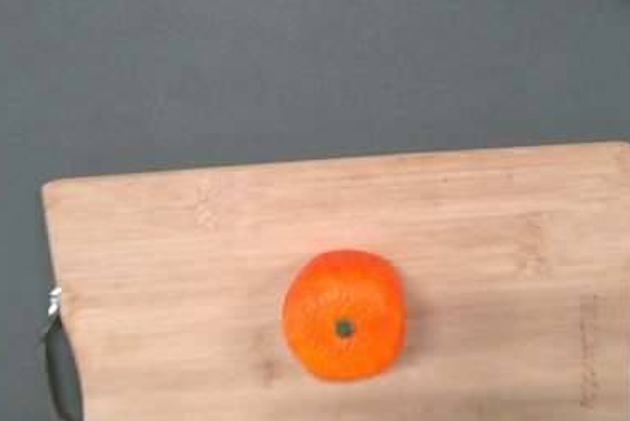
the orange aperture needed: 6.1 cm
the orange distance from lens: 31.4 cm
